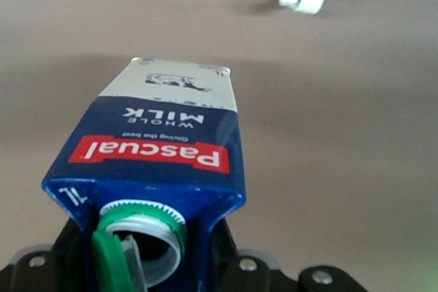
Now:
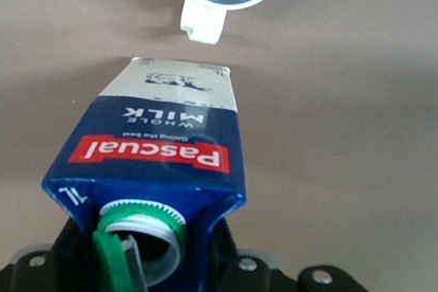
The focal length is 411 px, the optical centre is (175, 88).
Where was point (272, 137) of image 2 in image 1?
[347, 91]
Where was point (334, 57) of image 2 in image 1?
[400, 26]
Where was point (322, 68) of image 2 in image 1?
[390, 35]
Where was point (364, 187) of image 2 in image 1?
[423, 135]
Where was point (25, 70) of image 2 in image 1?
[158, 39]
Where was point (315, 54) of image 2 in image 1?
[384, 24]
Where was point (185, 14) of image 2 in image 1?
out of view
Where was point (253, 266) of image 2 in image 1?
on the gripper
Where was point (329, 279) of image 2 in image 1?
on the gripper
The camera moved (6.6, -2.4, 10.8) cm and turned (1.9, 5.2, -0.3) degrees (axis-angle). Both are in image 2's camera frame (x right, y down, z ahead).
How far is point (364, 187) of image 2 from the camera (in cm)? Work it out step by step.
Same point in image 1: (423, 135)
Lens distortion: small
Without the rotation = (423, 135) rotated by (-1.9, -5.2, 0.3) degrees = (375, 147)
Disparity in y = 147 - 187 = -40 px
Pixels from centre = 147 - 88 = 59 px
Depth = (focal length · move down - pixels from centre · move ahead) / disparity = (411 · (-2.4) - 59 · 10.8) / (-40) = (-986.4 - 637.2) / (-40) = -1623.6 / (-40) = 40.6 cm
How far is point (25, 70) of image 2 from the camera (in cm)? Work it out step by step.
Same point in image 1: (158, 39)
Lens distortion: small
Without the rotation = (158, 39) rotated by (-1.9, -5.2, 0.3) degrees = (121, 52)
Disparity in x = 121 - 25 = 96 px
Pixels from centre = 121 - 175 = -54 px
Depth = (focal length · move right - pixels from centre · move ahead) / disparity = (411 · 6.6 - (-54) · 10.8) / 96 = (2712.6 - (-583.2)) / 96 = 3295.8 / 96 = 34.3 cm
